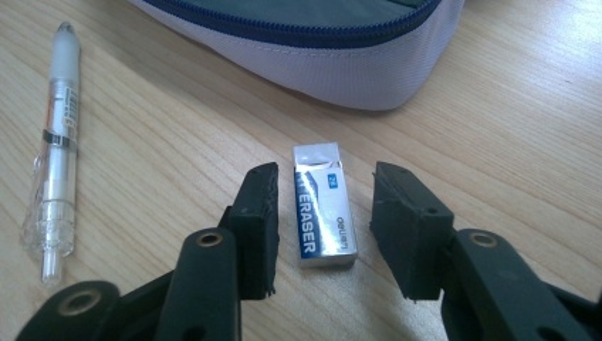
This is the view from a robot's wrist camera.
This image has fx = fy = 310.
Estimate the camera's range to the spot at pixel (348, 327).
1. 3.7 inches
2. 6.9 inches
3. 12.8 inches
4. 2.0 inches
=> 1
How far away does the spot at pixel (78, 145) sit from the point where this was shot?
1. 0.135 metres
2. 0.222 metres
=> 1
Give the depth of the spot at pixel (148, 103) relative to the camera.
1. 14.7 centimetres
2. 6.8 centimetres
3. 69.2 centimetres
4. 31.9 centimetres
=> 1
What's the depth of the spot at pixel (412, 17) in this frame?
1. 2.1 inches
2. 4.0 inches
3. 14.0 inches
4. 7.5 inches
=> 2
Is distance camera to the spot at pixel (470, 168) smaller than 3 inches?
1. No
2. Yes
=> 1
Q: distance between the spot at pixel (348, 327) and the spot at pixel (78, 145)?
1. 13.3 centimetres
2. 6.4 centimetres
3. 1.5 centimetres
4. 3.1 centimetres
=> 1
